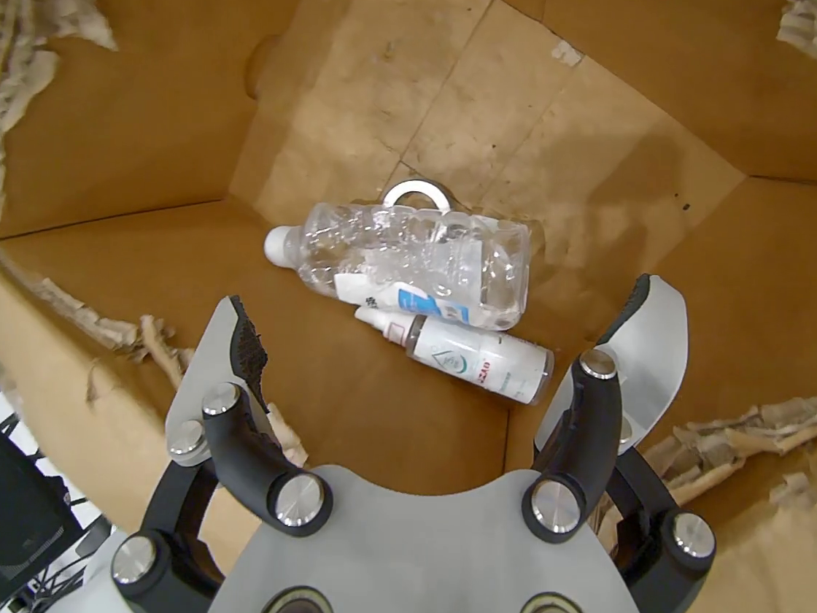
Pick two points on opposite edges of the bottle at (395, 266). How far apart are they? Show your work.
Actual size ≈ 6.4 cm
Edges: (388, 309), (407, 207)
Size in the image = √((407 − 388)² + (309 − 207)²) = 104 px
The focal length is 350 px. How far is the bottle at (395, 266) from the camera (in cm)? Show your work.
Depth = focal length × actual size / size in the image = 350 × 6.4 / 104 = 21.5 cm
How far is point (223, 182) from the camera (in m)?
0.275
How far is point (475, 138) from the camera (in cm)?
22.6
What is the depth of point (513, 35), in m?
0.203
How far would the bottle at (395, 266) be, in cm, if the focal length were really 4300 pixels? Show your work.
Depth = focal length × actual size / size in the image = 4300 × 6.4 / 104 = 264.6 cm
